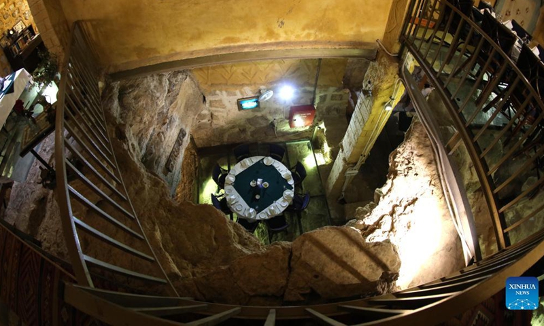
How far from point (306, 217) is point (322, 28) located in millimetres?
5441

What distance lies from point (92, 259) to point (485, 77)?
6.18 m

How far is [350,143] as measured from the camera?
24.1ft

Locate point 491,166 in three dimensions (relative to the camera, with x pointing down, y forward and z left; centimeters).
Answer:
(4, 397, -291)

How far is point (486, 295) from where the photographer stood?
1500mm

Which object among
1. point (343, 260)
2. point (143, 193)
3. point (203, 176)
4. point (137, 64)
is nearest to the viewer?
point (343, 260)

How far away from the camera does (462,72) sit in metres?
4.81

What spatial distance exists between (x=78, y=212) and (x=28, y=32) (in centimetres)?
937

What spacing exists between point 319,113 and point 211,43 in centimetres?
499

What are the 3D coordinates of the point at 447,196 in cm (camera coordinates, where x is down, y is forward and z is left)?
(45, 404, -236)

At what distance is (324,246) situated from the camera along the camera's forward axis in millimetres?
3293

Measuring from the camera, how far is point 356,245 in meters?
3.29

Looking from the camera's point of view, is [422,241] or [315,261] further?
[422,241]

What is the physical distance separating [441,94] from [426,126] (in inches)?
28.4

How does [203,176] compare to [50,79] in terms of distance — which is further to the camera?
[203,176]

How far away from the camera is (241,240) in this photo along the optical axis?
4168 millimetres

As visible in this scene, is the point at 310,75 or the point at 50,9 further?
the point at 310,75

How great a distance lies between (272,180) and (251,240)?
3888 mm

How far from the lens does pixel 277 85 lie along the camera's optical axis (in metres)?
8.05

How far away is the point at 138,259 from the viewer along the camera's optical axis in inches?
125

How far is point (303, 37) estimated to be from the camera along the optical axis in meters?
5.04

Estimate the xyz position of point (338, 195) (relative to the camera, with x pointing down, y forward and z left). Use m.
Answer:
(0.95, 8.77, -1.94)

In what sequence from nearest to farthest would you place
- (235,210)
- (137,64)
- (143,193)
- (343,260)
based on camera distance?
(343,260) → (143,193) → (137,64) → (235,210)
